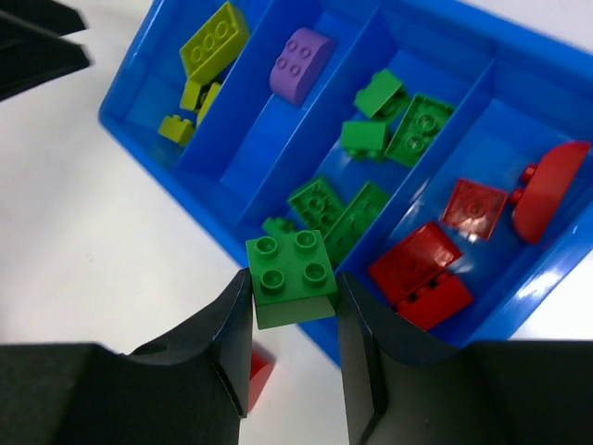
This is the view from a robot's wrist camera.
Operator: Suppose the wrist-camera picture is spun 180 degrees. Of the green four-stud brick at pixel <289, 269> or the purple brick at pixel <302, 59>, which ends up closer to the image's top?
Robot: The green four-stud brick
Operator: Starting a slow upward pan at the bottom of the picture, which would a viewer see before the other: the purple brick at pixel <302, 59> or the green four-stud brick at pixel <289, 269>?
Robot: The green four-stud brick
